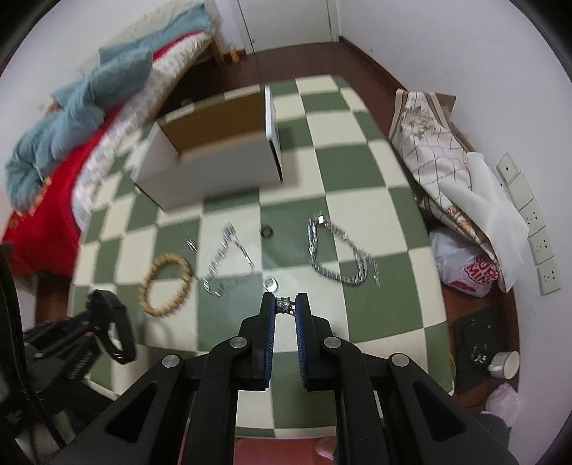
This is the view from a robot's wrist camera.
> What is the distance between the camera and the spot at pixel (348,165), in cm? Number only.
25.6
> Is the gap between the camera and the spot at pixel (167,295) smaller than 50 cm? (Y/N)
Y.
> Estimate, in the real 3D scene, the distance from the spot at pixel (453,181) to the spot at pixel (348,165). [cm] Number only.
43.9
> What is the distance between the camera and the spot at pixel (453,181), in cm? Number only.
45.8
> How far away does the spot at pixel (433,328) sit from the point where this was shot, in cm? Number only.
16.7
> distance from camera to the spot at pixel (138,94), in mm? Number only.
550
